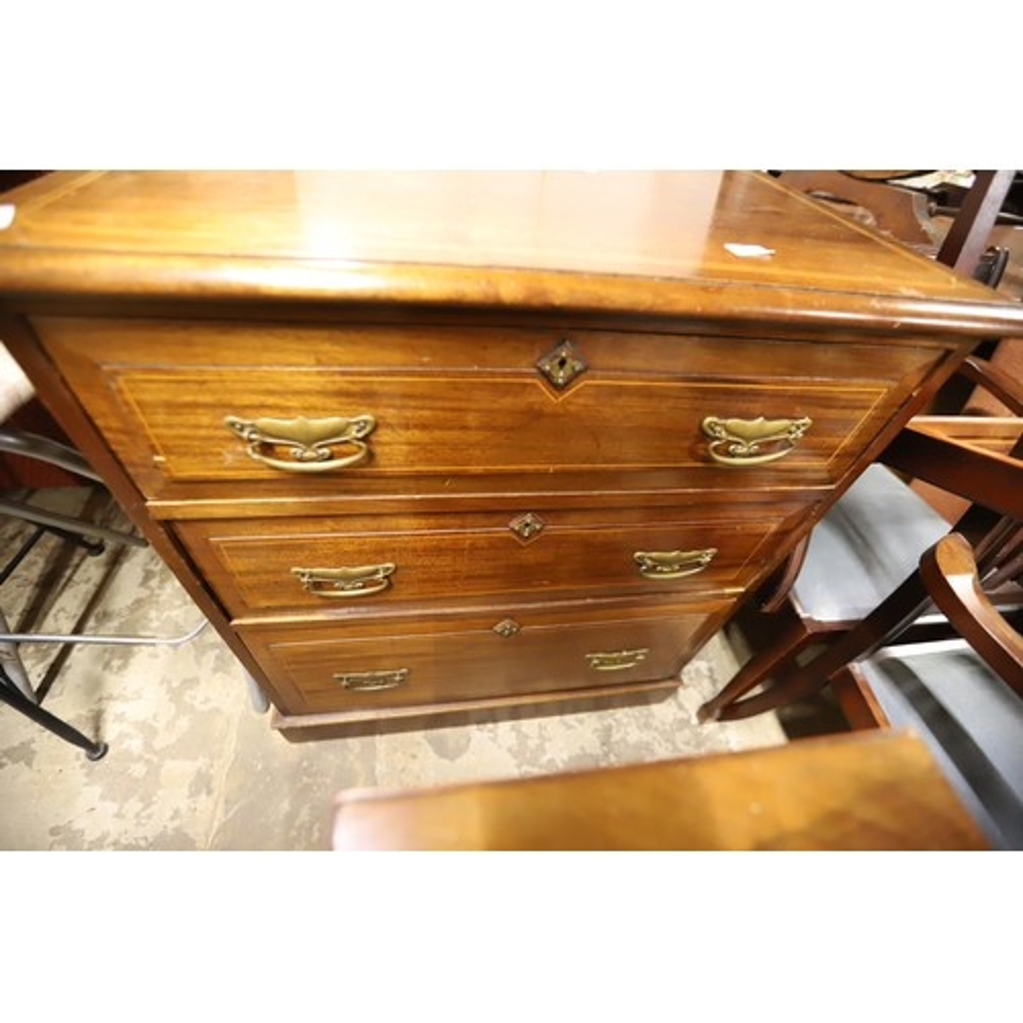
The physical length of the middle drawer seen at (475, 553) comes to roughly 31.8 inches.
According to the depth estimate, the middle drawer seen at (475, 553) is 30.6 inches from the camera.
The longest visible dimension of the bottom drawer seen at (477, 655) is 31.2 inches.
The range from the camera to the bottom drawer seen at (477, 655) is 39.4 inches.
